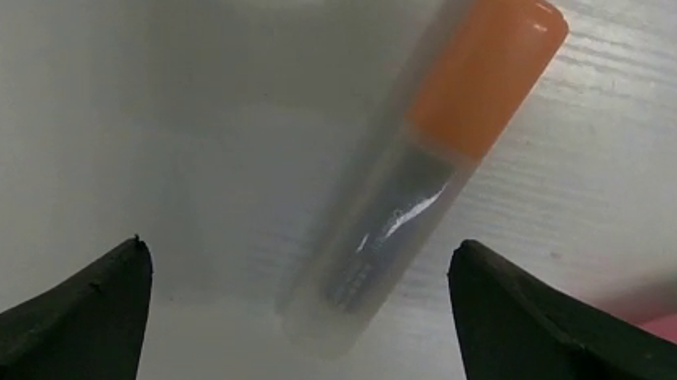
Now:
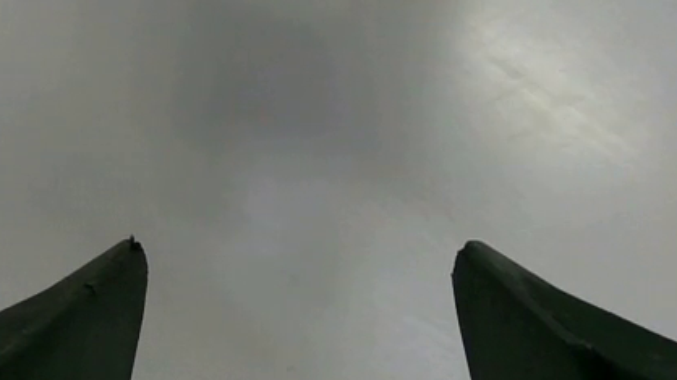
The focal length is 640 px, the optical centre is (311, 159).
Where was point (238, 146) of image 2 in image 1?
out of view
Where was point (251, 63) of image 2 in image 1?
out of view
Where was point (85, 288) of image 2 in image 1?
on the gripper
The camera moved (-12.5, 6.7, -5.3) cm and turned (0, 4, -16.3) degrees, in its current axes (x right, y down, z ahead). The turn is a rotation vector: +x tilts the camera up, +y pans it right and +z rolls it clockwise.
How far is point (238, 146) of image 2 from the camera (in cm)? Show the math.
Same point in image 1: out of view, so can't triangulate
Depth ≈ 26.9 cm
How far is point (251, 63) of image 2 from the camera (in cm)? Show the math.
Same point in image 1: out of view, so can't triangulate
Depth ≈ 25.8 cm
